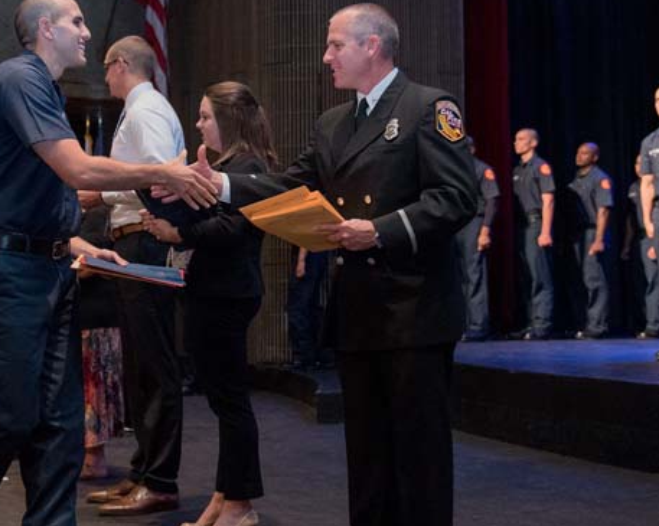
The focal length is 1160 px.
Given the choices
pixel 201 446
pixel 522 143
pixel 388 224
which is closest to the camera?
pixel 388 224

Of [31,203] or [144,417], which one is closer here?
[31,203]

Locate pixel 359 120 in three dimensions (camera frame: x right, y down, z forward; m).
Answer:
(0.09, -0.40, 3.25)

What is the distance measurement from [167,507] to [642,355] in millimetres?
3780

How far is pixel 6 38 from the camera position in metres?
9.90

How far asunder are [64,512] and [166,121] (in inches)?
61.2

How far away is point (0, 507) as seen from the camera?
4433mm

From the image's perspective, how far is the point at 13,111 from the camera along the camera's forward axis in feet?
9.86

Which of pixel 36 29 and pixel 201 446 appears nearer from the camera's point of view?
pixel 36 29

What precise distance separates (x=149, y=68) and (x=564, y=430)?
9.03ft

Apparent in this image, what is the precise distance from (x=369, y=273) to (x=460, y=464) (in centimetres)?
256

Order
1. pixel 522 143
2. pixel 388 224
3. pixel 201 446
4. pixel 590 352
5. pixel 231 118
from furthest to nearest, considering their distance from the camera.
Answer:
pixel 522 143
pixel 590 352
pixel 201 446
pixel 231 118
pixel 388 224

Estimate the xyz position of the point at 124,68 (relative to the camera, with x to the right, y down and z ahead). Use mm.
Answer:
(-746, -709, 4214)

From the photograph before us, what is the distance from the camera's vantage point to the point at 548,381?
586 centimetres

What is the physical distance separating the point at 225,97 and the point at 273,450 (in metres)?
2.50

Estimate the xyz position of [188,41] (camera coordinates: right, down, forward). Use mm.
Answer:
(-1246, -1956, 10170)

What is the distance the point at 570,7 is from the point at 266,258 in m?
4.52

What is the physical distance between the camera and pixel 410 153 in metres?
3.09

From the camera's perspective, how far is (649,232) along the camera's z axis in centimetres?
721

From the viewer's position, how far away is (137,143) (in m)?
4.05

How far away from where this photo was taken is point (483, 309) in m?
9.64

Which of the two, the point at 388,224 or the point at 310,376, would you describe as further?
the point at 310,376

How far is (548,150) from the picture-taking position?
450 inches
